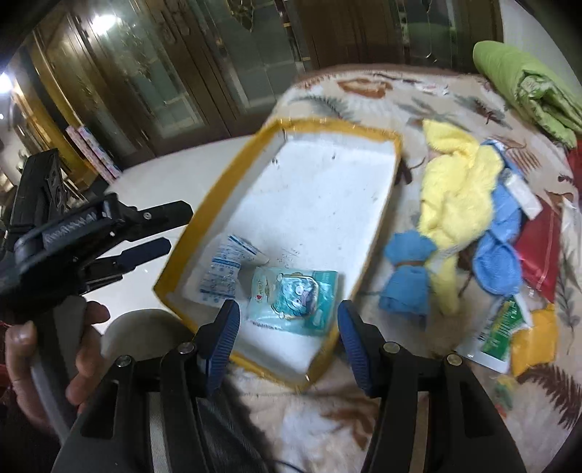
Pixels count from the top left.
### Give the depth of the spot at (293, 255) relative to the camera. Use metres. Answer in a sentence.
In this image, the depth of the spot at (293, 255) is roughly 0.229 m.

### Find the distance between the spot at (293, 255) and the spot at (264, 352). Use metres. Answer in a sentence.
The segment joining the spot at (293, 255) and the spot at (264, 352) has a length of 0.101 m.

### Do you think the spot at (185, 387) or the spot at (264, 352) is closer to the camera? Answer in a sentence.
Of the spot at (264, 352) and the spot at (185, 387), the one nearer the lens is the spot at (185, 387).

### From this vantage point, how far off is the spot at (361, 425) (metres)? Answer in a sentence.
The distance from the camera to the spot at (361, 425) is 0.118 m.

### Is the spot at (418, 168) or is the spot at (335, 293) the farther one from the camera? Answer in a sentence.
In this photo, of the spot at (418, 168) and the spot at (335, 293), the more distant one is the spot at (418, 168).

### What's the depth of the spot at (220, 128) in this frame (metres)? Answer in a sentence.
In camera coordinates, the spot at (220, 128) has a depth of 1.292 m.

